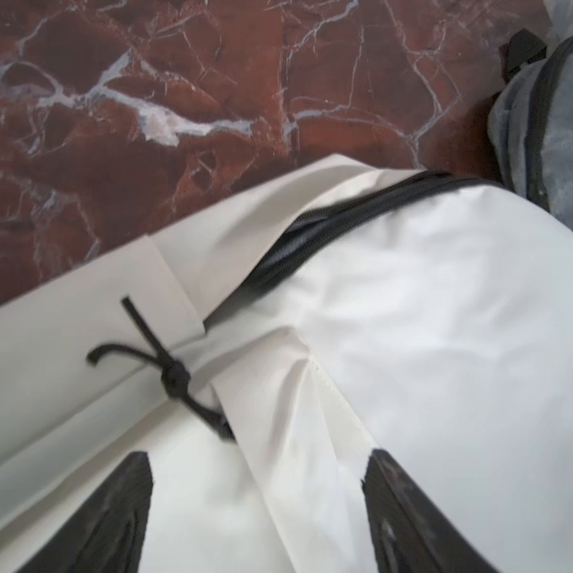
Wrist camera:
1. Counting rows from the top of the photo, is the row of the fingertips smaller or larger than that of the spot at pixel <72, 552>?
The row number is smaller for the fingertips.
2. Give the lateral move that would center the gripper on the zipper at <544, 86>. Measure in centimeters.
The arm's lateral step to align the jaws with the zipper at <544, 86> is 20.2cm to the right.
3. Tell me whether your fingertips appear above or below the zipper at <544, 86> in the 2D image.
The fingertips appear below the zipper at <544, 86> in the 2D image.
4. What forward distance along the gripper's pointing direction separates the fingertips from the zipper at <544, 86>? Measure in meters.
For the fingertips to be even with the zipper at <544, 86>, the arm must advance 0.198m.
